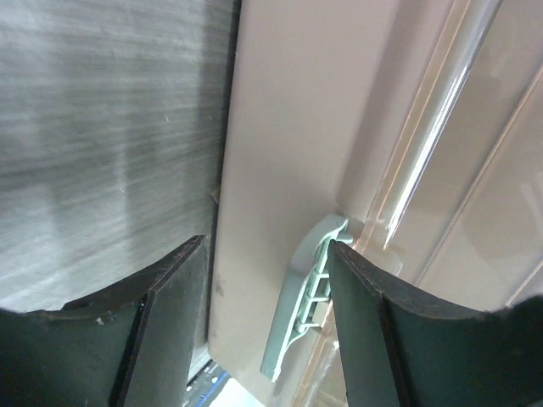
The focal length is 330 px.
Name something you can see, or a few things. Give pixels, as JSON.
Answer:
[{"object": "pale green latch", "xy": [301, 305]}]

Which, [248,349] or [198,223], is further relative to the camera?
[248,349]

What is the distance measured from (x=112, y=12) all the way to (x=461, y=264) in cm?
21.1

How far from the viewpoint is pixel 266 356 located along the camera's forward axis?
0.177 m

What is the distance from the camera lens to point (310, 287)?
197mm

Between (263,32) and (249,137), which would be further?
(249,137)

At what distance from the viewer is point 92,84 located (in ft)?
0.429

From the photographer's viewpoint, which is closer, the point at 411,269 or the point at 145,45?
the point at 145,45

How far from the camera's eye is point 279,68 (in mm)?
173

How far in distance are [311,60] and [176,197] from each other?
0.113 meters

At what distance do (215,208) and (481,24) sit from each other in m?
0.192

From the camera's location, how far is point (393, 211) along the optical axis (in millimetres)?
165

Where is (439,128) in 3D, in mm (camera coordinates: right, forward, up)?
(72, 141, 33)

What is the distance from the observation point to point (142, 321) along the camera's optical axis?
71 millimetres

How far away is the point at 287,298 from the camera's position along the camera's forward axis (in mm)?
151

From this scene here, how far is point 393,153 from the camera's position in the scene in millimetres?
152

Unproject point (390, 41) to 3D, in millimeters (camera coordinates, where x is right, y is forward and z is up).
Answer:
(49, 137, 67)

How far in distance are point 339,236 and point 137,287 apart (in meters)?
0.115
